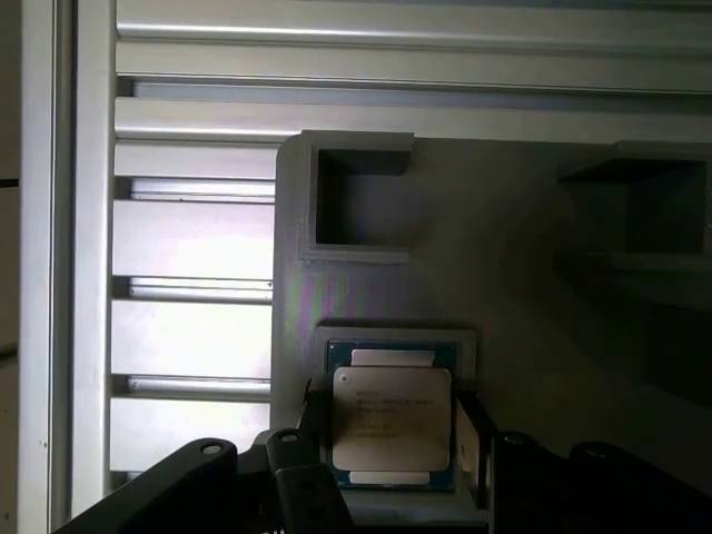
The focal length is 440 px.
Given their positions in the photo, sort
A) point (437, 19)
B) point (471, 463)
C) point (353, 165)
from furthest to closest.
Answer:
point (437, 19), point (353, 165), point (471, 463)

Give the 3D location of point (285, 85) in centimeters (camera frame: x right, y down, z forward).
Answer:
(-2.8, -7.4, 17.2)

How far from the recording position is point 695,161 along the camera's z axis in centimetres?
13.1

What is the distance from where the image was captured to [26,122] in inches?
6.72

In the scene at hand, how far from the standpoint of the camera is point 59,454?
17.7cm

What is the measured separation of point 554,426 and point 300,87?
0.543ft

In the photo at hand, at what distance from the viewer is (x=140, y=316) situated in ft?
0.573

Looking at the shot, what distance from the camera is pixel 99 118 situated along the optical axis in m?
0.172

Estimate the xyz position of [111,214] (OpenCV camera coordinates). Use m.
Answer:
(-0.098, -0.023, 0.173)

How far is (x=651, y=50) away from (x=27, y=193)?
9.93 inches

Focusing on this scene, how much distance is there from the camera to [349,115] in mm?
171

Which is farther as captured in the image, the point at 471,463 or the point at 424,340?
the point at 424,340

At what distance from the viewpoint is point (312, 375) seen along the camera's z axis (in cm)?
16.2

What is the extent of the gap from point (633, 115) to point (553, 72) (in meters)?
0.035

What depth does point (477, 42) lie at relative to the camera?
0.171 meters

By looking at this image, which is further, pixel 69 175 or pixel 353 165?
pixel 69 175

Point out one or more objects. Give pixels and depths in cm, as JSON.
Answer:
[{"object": "grey plastic fixture", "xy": [366, 224], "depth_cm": 16.6}, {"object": "cpu", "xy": [392, 417], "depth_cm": 15.5}]

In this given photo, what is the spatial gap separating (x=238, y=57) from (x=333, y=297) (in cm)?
10.1
